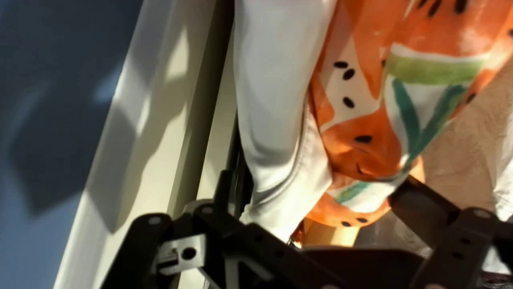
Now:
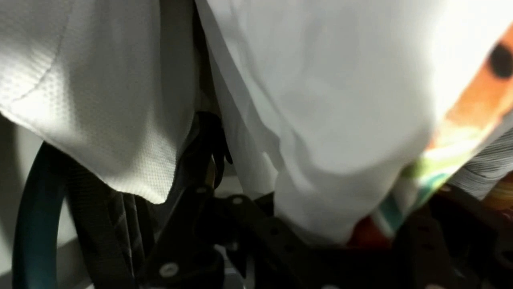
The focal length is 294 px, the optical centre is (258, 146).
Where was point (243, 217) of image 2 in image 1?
on the gripper
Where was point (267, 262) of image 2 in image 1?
on the gripper
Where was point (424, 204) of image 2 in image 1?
on the gripper
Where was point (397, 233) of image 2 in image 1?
on the gripper
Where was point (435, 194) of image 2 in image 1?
on the gripper
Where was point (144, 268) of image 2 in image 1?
on the gripper
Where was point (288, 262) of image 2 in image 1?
on the gripper
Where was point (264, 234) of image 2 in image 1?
on the gripper
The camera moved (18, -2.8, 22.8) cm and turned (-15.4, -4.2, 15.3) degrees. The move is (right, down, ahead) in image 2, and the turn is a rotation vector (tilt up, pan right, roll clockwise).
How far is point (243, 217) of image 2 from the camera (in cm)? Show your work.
Match in image 1: it moves with the camera, so can't triangulate
Depth ≈ 10.9 cm
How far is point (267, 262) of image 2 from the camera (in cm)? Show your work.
Match in image 1: it moves with the camera, so can't triangulate
Depth ≈ 8.8 cm
